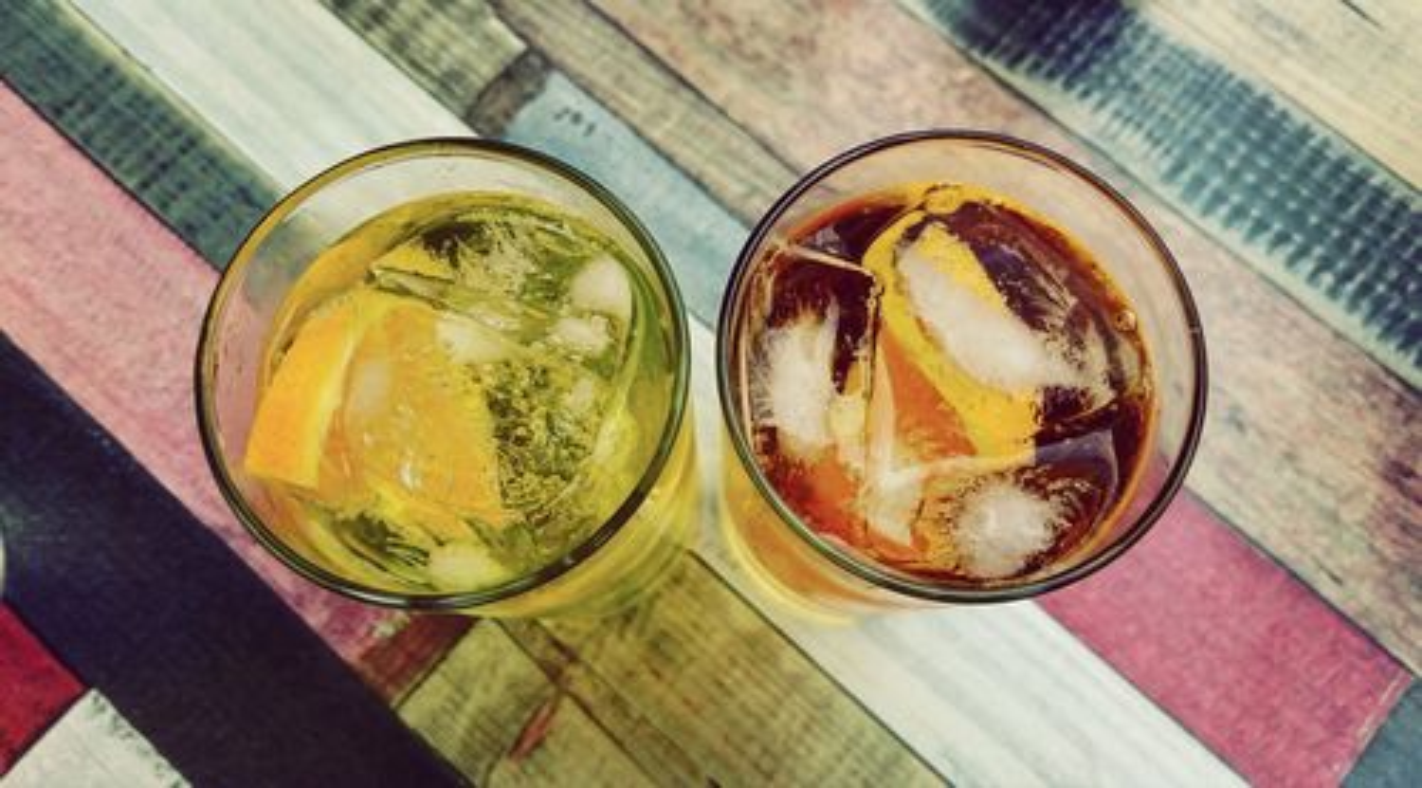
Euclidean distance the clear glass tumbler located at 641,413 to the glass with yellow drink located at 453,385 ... 0.03 m
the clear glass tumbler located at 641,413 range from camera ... 0.29 m
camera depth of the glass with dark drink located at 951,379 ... 0.29 m
